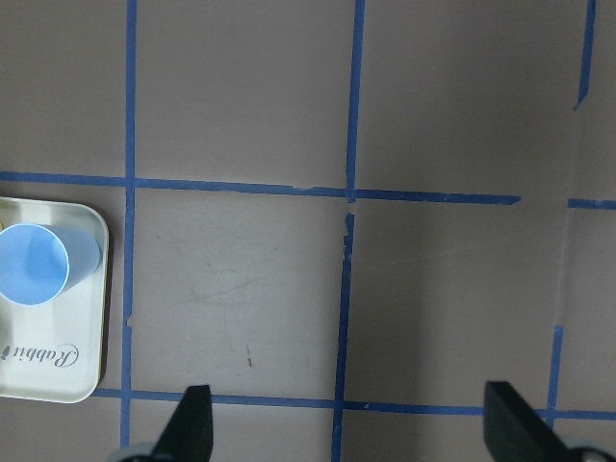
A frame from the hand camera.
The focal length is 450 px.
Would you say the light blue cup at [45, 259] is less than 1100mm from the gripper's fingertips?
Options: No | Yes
Yes
